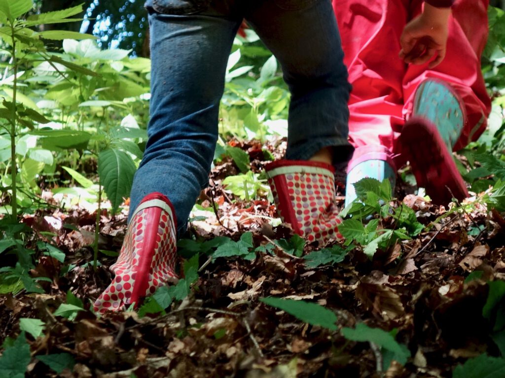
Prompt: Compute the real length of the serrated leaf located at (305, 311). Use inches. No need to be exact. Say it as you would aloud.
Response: Four inches

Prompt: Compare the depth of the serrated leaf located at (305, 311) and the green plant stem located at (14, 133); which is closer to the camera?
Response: The serrated leaf

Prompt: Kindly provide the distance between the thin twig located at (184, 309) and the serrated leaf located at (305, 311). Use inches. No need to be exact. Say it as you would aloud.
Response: Nine inches

